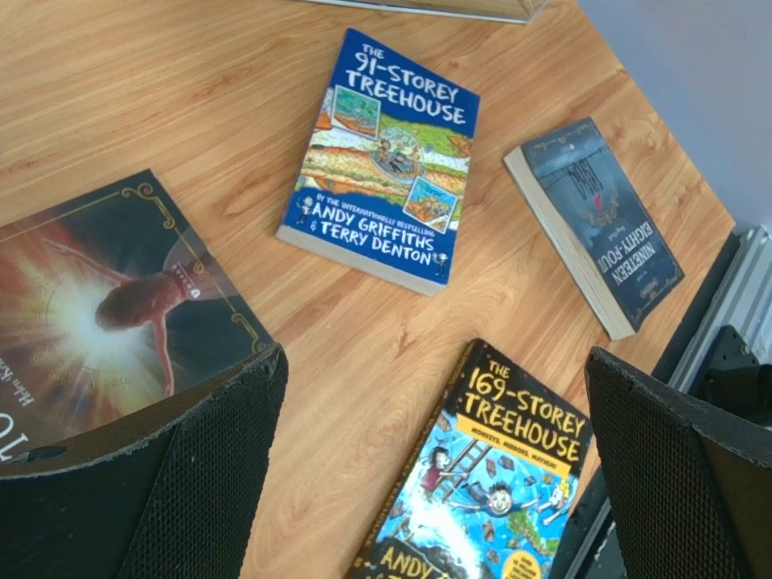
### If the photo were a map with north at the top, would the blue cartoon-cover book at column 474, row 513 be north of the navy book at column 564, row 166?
No

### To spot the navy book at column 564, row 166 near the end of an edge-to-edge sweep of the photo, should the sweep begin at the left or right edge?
Left

